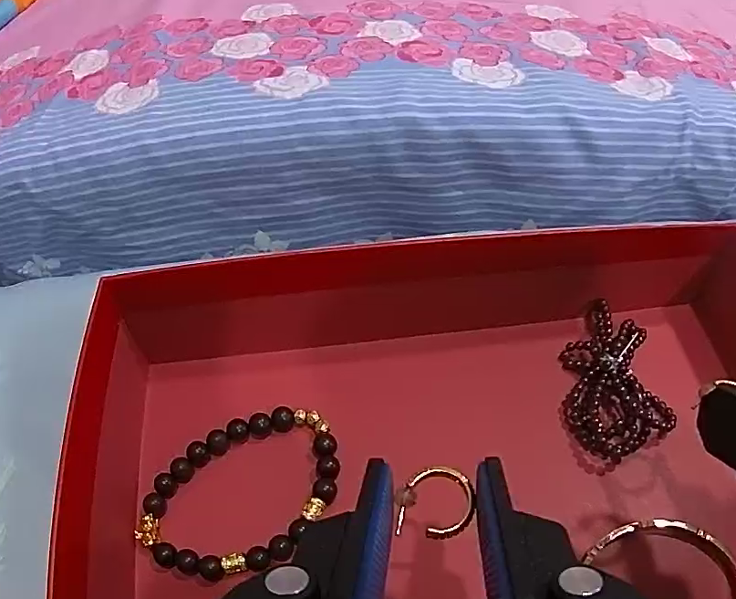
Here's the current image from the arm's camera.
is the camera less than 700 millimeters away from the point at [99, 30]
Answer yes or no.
yes
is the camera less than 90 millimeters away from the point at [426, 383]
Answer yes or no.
no
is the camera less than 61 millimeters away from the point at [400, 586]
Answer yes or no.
no
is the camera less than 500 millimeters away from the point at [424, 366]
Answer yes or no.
yes
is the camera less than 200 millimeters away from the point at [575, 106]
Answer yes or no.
no
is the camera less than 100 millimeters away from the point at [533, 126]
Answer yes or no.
no
